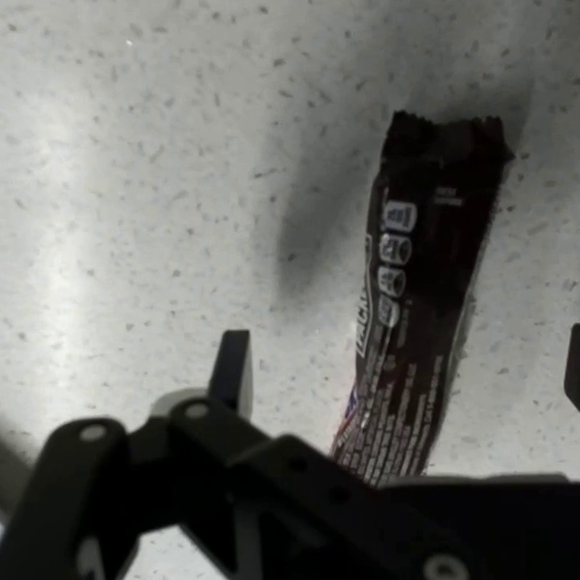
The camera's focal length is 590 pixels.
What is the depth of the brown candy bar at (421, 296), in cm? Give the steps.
Physical size ≈ 2.8 cm
Opposite edges: (364, 281), (464, 308)
Apparent size = √((464 - 364)² + (308 - 281)²) = 104 px
Depth = focal length · physical size / apparent size = 590 · 2.8 / 104 = 15.9 cm
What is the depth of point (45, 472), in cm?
9.5
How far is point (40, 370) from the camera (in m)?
0.193
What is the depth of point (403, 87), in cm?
15.3
